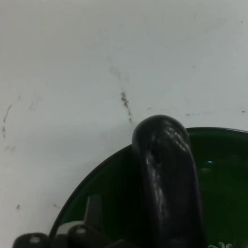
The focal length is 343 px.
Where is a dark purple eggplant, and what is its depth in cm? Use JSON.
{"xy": [167, 188], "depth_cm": 21.5}
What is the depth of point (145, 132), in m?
0.24
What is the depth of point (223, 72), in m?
0.34
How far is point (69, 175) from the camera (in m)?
0.29
